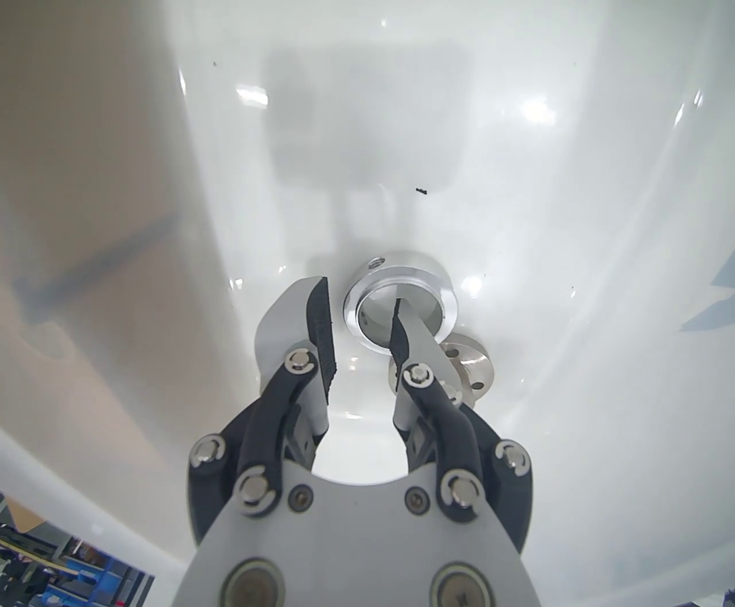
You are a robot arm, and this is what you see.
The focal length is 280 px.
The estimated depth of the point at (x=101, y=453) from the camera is 83 mm.
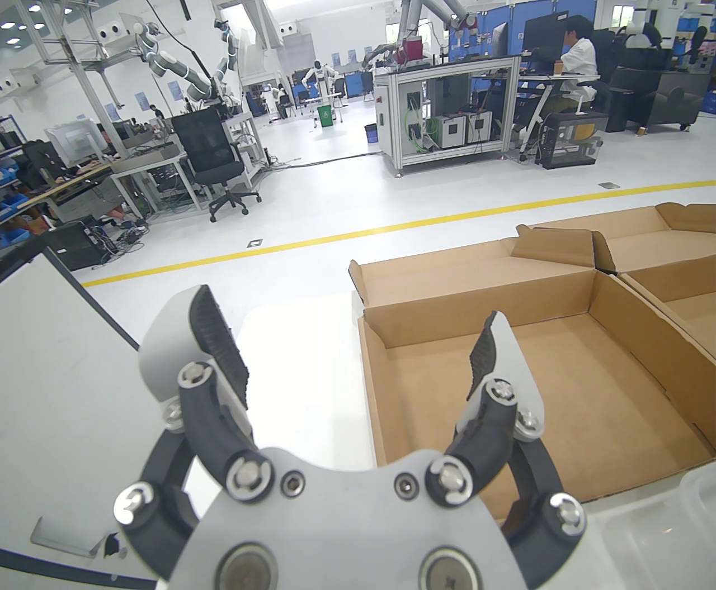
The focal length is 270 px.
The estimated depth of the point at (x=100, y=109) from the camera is 3313 mm.
